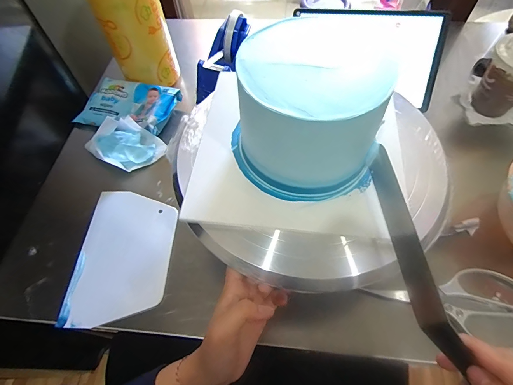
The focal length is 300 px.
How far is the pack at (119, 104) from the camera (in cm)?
53.4
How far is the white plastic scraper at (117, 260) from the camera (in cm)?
41.2
